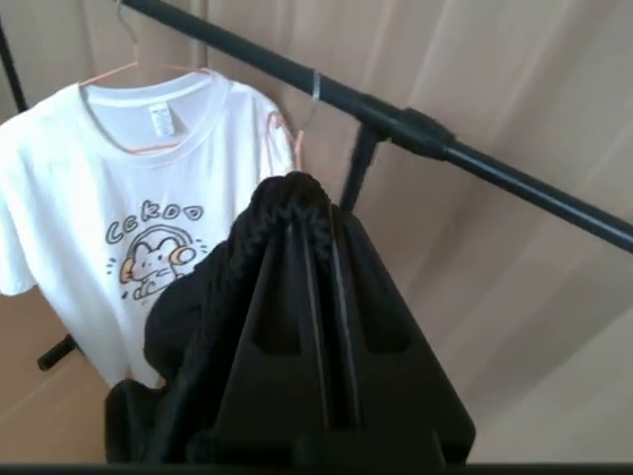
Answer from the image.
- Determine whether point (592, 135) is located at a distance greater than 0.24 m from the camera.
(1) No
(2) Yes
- (2) Yes
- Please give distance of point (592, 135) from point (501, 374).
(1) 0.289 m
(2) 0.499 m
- (2) 0.499 m
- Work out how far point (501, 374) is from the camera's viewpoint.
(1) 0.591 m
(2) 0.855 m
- (2) 0.855 m
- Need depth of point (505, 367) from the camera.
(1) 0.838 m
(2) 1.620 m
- (1) 0.838 m
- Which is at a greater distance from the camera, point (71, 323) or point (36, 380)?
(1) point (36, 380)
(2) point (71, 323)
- (1) point (36, 380)
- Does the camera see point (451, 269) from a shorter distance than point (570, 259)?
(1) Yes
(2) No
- (2) No
